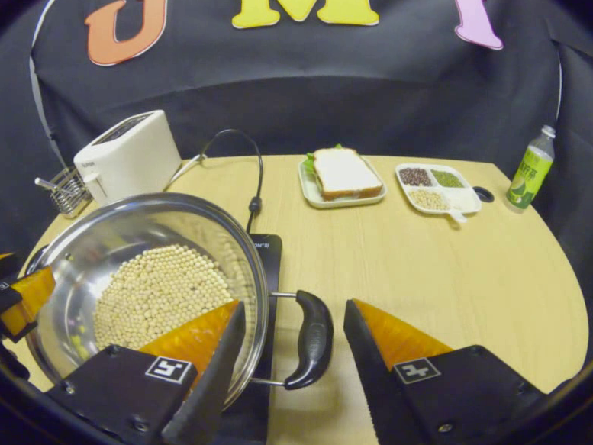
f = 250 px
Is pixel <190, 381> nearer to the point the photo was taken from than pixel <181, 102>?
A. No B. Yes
B
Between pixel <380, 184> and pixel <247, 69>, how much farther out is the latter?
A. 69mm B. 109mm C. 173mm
A
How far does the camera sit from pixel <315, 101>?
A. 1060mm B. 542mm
B
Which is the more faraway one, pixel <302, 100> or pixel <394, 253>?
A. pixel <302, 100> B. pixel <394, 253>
A
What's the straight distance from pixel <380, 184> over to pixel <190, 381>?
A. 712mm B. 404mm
B
